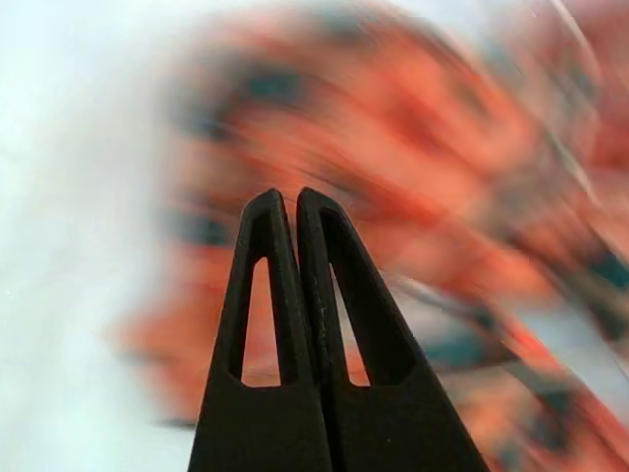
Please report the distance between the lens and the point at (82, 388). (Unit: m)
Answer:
0.331 metres.
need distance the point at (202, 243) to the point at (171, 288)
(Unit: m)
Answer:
0.032 metres.
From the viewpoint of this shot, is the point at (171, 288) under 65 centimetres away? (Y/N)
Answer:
Y.
